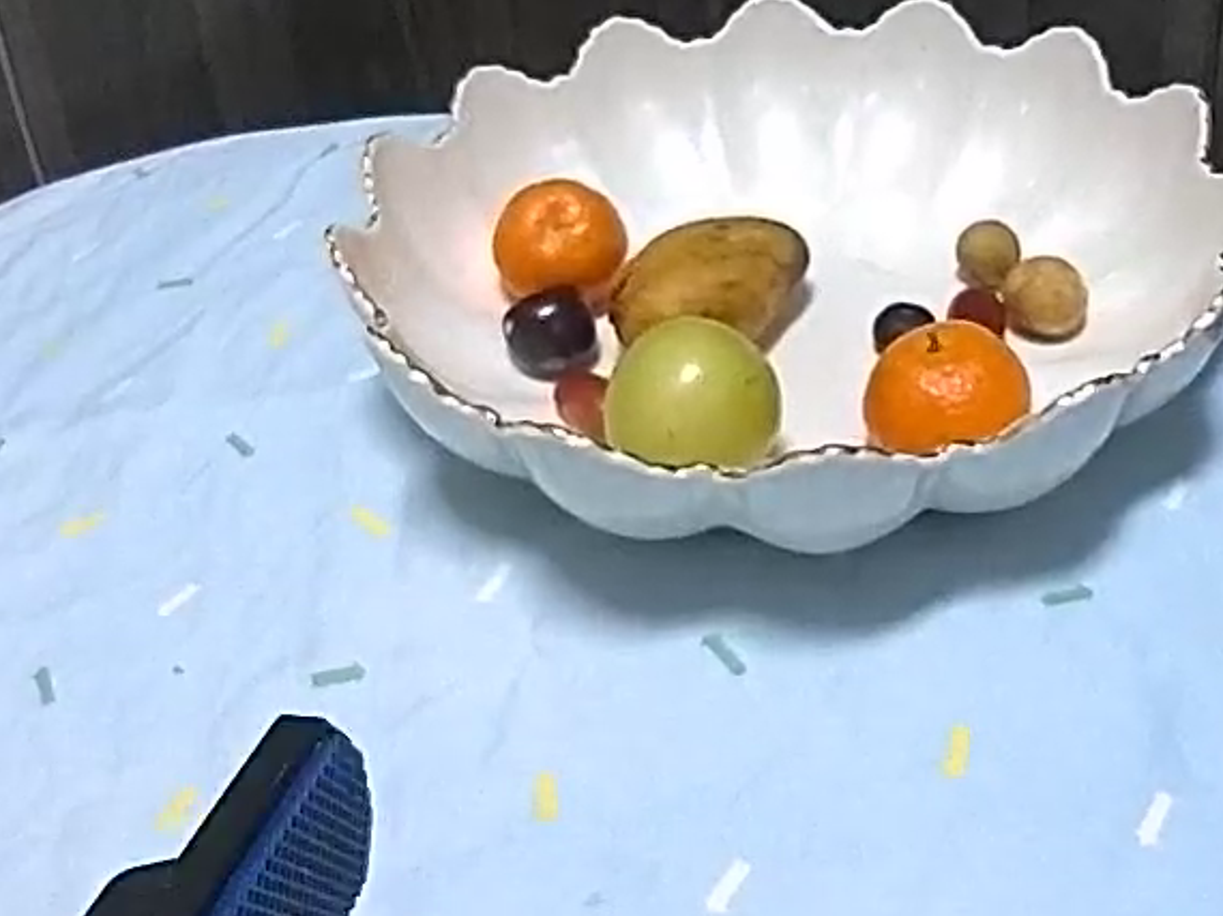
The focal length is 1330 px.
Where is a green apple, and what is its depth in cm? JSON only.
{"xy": [698, 395], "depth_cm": 34.7}
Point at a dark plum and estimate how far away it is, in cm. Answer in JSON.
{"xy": [552, 331], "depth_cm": 41.2}
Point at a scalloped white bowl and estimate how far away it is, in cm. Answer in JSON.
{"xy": [809, 159], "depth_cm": 50.6}
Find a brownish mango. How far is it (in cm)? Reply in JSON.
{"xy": [709, 271], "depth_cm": 40.0}
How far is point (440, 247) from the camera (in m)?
0.432
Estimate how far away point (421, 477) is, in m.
0.393
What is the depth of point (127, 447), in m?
0.406
